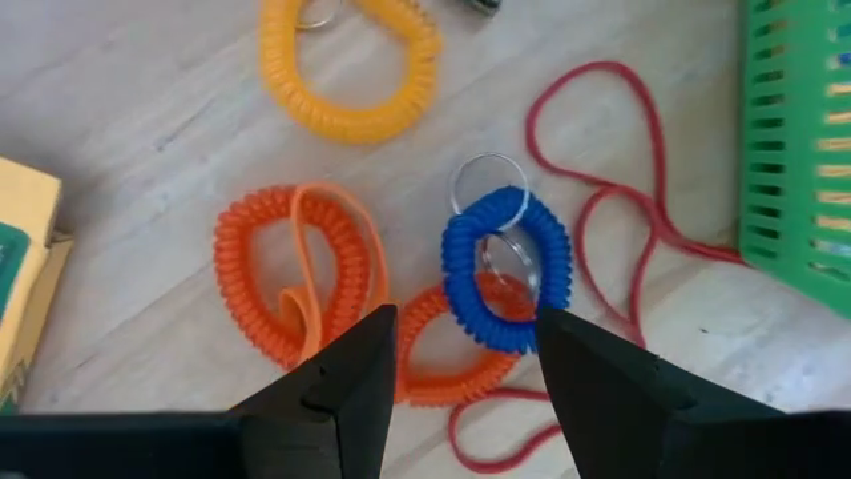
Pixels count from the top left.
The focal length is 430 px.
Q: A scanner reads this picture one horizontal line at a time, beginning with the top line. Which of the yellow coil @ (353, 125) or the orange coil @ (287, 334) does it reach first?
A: The yellow coil.
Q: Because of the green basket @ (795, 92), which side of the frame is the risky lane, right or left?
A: Right.
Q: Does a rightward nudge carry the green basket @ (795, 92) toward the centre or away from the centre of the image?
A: Away from the centre.
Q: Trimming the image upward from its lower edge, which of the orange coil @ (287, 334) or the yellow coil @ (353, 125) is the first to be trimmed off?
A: The orange coil.
